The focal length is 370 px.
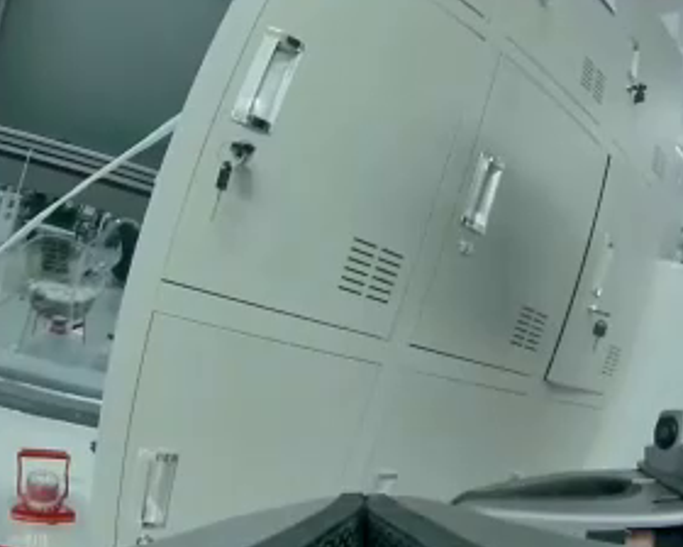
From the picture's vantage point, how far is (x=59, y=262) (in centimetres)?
97.8

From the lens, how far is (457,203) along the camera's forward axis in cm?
44.5

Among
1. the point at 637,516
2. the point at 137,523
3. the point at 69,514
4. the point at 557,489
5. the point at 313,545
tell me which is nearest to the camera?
the point at 313,545

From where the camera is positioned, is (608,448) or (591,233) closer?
(591,233)

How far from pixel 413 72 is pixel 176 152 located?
27.6 cm

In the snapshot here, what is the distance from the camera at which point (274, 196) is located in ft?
1.189

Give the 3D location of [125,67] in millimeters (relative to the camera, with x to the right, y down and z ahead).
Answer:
(-642, -626, 958)

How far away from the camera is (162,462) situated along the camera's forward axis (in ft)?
1.123

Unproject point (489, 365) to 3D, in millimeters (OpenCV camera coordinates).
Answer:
(214, 131, 497)

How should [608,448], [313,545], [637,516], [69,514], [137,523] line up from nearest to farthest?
[313,545] → [637,516] → [137,523] → [69,514] → [608,448]

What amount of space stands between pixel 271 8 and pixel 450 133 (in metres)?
0.244

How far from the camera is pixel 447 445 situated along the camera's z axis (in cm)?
48.6

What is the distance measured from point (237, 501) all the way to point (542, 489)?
1.179 ft

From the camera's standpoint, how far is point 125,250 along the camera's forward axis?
1.001 meters

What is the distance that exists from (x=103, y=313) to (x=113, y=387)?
35.22 inches

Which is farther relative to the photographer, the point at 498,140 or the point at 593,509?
the point at 498,140

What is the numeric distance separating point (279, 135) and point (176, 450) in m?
0.343

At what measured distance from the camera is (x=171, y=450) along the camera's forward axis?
34.5 centimetres

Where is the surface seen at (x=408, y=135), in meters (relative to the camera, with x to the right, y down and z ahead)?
(0.076, -0.160, 0.410)

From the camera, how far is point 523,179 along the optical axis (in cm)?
48.3

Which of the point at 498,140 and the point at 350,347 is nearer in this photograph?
the point at 350,347

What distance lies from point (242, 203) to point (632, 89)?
0.752 meters

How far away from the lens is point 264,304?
0.370m
